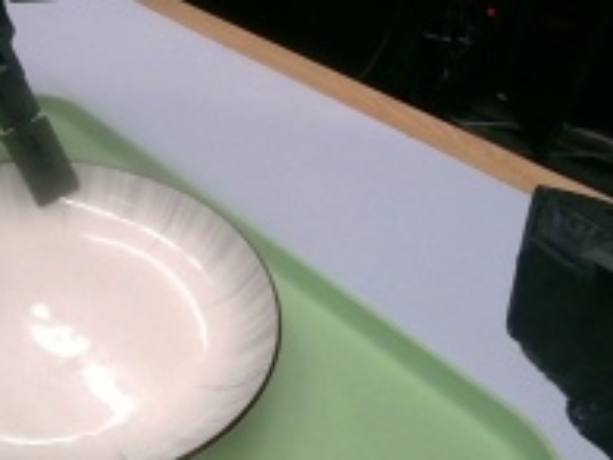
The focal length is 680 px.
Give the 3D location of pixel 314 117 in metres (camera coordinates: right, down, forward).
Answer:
(0.004, -0.087, 0.527)

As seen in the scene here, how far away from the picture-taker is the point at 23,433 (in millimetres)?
239

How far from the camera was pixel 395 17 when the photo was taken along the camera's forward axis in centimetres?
190.6

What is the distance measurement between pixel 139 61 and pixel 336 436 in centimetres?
38.5

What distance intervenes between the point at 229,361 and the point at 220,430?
4.5 cm

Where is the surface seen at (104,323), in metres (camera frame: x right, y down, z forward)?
(-0.088, 0.041, 0.290)

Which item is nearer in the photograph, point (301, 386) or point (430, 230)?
point (301, 386)

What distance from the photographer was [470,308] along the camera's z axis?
37.2 cm

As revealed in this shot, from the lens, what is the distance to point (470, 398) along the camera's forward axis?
0.305 metres

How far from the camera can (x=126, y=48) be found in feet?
1.874

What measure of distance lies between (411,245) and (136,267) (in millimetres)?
166

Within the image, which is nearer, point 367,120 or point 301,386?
point 301,386

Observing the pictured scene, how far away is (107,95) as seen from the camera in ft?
1.601

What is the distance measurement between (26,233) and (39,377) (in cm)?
8.5

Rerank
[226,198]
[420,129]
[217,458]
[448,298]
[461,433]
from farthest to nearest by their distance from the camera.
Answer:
1. [420,129]
2. [226,198]
3. [448,298]
4. [461,433]
5. [217,458]

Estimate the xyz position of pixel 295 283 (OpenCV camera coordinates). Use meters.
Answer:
(-0.007, 0.026, 0.347)

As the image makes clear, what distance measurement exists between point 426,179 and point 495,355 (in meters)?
0.163

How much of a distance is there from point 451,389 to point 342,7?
69.96 inches

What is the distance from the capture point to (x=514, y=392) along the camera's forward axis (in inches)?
12.89

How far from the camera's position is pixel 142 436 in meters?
0.246

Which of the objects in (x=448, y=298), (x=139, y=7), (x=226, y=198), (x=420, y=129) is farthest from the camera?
(x=139, y=7)

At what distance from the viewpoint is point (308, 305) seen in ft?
1.114

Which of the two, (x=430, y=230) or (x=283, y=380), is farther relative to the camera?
(x=430, y=230)
